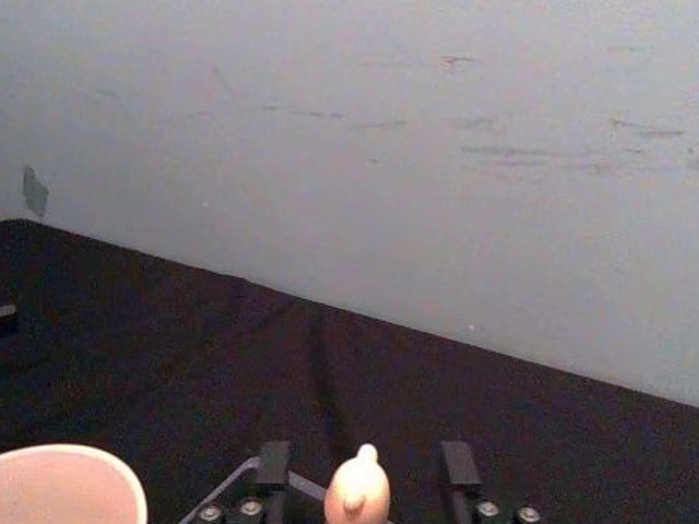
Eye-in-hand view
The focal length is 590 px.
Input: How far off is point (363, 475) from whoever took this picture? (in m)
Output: 0.148m
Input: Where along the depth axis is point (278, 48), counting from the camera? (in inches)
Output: 18.6in
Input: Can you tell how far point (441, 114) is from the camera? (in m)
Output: 0.421m
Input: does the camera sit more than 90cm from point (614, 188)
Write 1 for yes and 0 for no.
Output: 0
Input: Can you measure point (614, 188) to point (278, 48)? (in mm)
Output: 272mm
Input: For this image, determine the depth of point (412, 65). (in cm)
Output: 41.7cm
